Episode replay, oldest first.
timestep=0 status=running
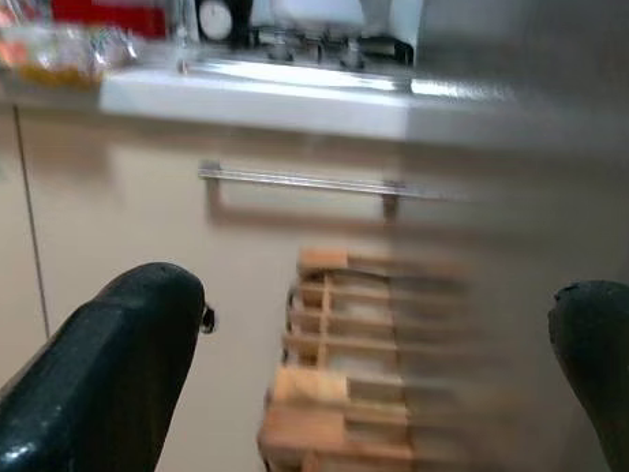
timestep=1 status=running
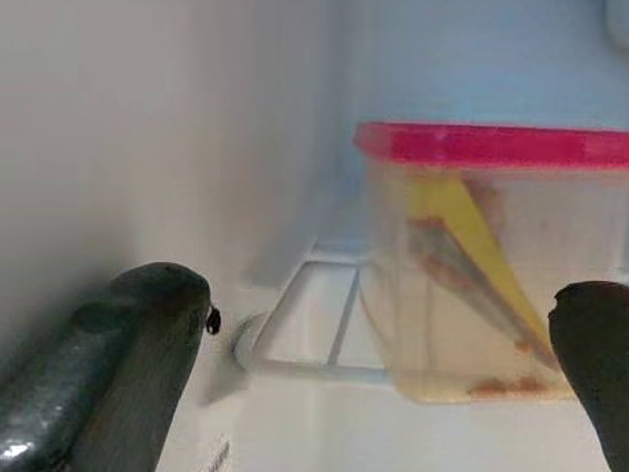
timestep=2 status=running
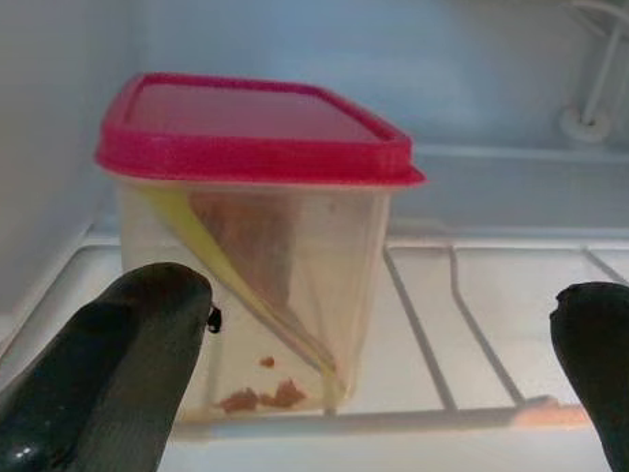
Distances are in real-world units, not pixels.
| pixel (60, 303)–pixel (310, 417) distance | 8.8 cm. |
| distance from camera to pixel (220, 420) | 12.6 cm. |
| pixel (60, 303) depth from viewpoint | 17.0 cm. |
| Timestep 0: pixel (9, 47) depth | 49.7 cm. |
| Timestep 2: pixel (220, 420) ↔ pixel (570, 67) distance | 31.3 cm. |
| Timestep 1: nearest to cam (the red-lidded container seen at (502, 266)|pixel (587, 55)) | The red-lidded container seen at (502, 266). |
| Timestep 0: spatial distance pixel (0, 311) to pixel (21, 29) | 32.2 cm. |
